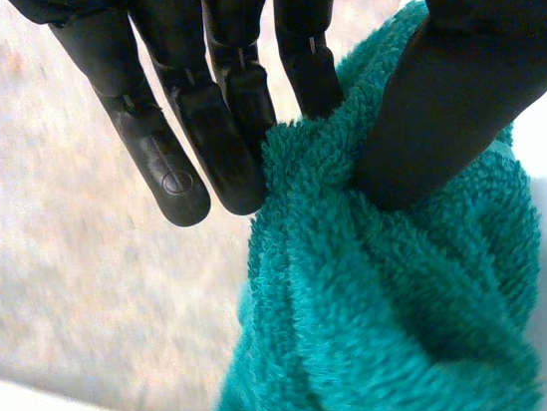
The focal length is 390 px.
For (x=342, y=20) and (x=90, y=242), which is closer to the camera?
(x=90, y=242)

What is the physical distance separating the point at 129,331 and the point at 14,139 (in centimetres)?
24.8

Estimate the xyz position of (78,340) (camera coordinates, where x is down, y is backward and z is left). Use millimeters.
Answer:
(147, -427, 212)

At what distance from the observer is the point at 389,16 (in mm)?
570

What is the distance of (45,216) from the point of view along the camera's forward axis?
1.433 ft

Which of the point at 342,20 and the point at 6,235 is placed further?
the point at 342,20

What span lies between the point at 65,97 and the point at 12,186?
115 millimetres

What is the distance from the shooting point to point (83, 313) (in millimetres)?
431

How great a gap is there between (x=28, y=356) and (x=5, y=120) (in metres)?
0.26

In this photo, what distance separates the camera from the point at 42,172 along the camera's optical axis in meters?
0.44

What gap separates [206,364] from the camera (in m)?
0.45

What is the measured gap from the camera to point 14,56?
1.487ft

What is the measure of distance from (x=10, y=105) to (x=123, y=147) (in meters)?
0.12

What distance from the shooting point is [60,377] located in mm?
418

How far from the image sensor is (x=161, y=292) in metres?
0.45

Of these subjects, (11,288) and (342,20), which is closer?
(11,288)

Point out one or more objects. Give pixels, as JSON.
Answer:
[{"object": "bunched teal towel", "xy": [387, 335]}]

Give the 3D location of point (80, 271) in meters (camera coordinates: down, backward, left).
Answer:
(0.074, -0.437, 0.214)
